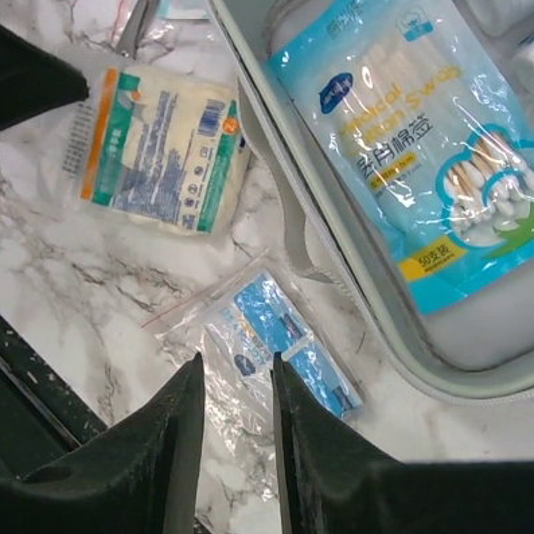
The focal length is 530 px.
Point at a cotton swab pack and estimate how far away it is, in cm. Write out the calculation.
Pixel: (414, 117)
Opposite edges: (343, 179), (503, 81)
Apparent size = √((503 − 343)² + (179 − 81)²) = 188 px
True size ≈ 8.7 cm
Depth = focal length × true size / apparent size = 530 × 8.7 / 188 = 24.5 cm
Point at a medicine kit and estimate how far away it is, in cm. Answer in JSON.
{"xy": [526, 306], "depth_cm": 25.4}
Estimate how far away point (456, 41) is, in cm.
25.0
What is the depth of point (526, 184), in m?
0.236
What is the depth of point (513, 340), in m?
0.256
